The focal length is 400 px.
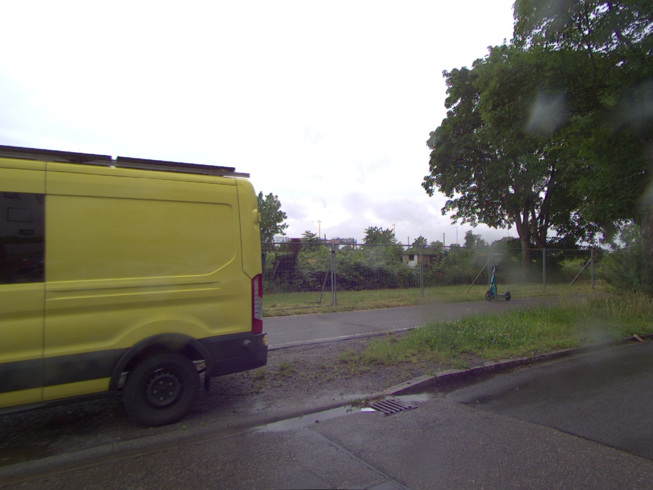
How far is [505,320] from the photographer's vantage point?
8004 millimetres

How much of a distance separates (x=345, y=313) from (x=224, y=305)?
6.02 meters

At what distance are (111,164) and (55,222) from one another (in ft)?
2.25

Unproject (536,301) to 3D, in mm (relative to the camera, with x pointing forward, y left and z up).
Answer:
(10110, -5283, -1370)

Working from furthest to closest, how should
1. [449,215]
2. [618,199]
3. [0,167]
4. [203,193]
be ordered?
[449,215] → [618,199] → [203,193] → [0,167]

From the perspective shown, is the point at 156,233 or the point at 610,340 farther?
the point at 610,340

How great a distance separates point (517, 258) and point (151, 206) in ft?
106

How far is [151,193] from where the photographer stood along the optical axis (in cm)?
386

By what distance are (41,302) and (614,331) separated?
941 cm

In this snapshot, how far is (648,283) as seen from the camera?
1130 centimetres

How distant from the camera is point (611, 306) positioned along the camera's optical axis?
10.4m

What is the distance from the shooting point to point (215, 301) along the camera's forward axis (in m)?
4.16

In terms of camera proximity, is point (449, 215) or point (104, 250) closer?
point (104, 250)

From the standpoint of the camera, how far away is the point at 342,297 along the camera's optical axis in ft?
42.4

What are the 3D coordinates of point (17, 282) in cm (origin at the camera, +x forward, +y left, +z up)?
(331, 255, -30)

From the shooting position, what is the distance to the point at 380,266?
73.5ft

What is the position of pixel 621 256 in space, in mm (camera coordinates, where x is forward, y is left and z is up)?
(11377, -8363, -323)

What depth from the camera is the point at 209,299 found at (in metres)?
4.13

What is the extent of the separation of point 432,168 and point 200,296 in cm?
2889

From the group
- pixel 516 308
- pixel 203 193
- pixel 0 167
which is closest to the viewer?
pixel 0 167

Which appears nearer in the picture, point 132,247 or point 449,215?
point 132,247

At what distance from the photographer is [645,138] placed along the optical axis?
11.2 m

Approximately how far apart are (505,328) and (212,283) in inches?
234
